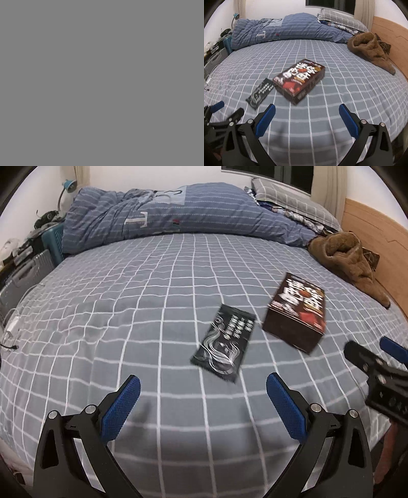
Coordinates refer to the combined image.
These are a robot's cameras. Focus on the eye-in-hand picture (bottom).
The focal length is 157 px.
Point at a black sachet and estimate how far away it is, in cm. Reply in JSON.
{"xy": [223, 343], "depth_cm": 20.5}
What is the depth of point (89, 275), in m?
0.375
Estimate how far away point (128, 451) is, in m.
0.107
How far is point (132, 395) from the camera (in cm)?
9.8
